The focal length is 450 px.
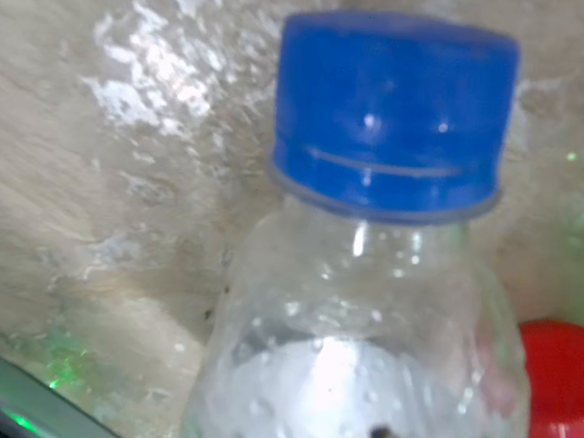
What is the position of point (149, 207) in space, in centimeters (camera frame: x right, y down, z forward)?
(-3.0, -0.3, 10.1)

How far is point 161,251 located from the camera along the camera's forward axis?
106mm

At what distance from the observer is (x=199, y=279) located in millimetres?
109

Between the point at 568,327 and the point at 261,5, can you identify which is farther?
the point at 568,327

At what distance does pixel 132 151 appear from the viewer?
0.314ft

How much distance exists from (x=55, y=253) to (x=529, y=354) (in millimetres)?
110

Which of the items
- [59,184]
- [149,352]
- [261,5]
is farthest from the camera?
[149,352]

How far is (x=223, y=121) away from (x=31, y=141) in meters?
0.039

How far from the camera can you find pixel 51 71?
0.090m

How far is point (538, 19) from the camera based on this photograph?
77 millimetres

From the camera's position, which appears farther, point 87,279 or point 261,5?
point 87,279

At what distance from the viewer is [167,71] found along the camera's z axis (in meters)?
0.087

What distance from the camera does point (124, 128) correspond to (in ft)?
0.306

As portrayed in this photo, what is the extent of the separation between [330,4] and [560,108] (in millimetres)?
48

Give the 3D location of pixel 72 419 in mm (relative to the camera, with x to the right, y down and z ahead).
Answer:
(-61, 53, 135)

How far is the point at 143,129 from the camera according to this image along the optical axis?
9.3 centimetres

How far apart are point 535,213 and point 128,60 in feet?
0.288
